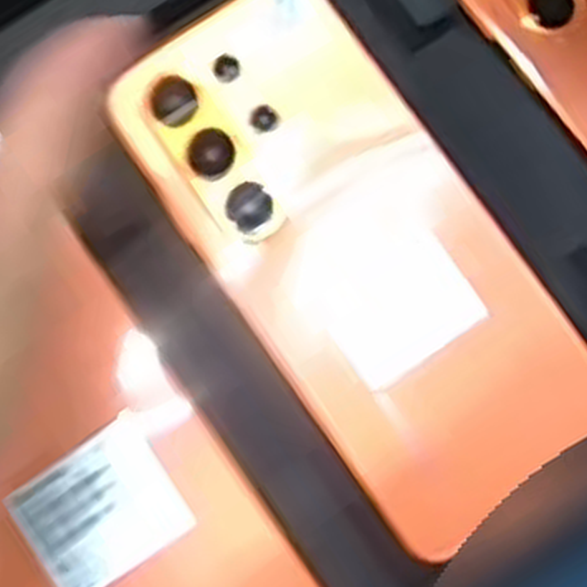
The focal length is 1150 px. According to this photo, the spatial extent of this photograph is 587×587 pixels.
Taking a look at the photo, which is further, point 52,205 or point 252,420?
point 252,420

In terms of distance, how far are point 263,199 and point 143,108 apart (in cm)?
4.5

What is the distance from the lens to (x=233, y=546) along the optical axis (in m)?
0.332

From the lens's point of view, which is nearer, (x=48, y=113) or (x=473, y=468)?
(x=48, y=113)

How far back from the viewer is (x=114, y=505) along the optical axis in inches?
13.07

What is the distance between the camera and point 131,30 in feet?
0.739

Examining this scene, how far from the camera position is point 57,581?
1.071ft

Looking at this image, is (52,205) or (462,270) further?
(462,270)

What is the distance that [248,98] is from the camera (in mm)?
347

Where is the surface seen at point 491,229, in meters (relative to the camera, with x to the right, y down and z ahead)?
(0.059, -0.020, 0.347)

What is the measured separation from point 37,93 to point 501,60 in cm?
19.0

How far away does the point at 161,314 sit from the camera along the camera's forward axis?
33.7cm

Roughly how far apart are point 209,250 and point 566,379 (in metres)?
0.110

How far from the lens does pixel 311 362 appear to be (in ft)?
1.108

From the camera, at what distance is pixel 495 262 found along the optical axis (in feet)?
1.134

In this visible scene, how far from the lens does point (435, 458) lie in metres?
0.338

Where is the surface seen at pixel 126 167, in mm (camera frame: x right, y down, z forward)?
(-50, -38, 341)

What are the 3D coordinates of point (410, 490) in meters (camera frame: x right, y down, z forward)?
(0.033, 0.055, 0.336)

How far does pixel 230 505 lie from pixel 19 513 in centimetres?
5.9

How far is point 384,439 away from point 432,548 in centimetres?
3.2

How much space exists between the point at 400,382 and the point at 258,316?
0.149 ft
